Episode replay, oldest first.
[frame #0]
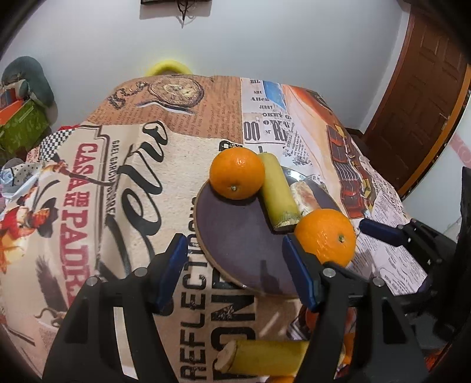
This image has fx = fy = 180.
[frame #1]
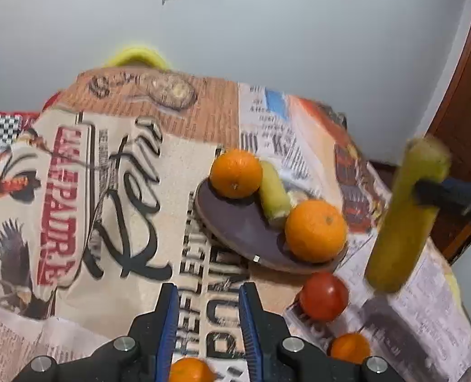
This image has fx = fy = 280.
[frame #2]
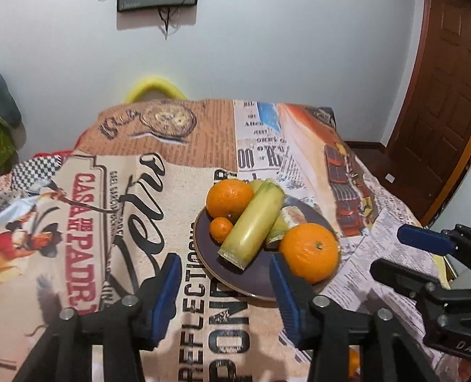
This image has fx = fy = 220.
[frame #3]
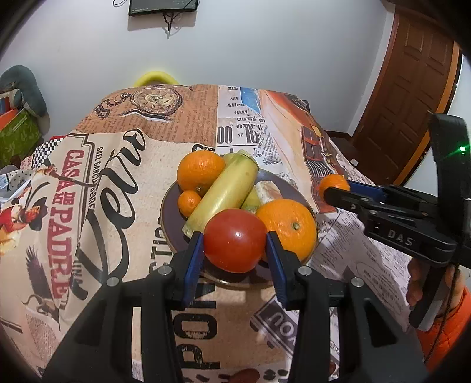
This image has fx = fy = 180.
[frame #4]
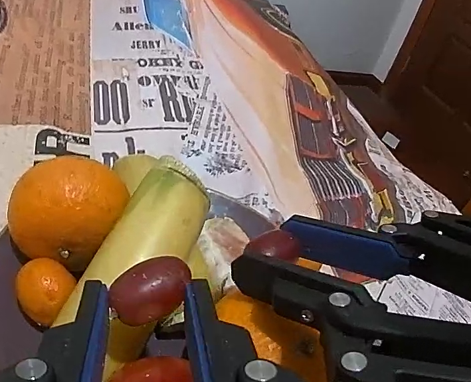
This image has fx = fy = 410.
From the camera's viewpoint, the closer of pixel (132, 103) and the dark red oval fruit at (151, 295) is the dark red oval fruit at (151, 295).
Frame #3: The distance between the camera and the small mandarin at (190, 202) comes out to 19.3 cm.
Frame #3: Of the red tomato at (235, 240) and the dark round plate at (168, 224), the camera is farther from the dark round plate.
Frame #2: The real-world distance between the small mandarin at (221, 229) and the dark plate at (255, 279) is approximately 7.1 cm.
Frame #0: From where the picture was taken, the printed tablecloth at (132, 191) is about 18.7 cm away.
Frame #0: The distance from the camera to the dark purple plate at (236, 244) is 18.1 cm.
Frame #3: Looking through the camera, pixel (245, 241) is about 11.1 cm away.
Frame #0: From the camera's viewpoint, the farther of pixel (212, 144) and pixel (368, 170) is pixel (368, 170).
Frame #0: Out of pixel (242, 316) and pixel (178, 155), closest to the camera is pixel (242, 316).
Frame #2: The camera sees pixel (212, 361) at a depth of 16.5 cm.
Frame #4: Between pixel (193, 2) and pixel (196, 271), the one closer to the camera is pixel (196, 271).
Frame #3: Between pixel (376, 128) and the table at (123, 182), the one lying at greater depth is pixel (376, 128).
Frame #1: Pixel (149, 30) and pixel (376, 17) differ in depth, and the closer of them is pixel (149, 30).
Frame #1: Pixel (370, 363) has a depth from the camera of 6.1 cm.
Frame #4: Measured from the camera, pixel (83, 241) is 17.8 cm away.
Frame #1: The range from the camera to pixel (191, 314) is 21.3 cm.
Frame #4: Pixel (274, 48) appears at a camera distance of 45.7 cm.
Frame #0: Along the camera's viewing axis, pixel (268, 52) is 94.6 cm out.
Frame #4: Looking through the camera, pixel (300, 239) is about 17.3 cm away.
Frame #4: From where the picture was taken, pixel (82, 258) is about 18.3 cm away.
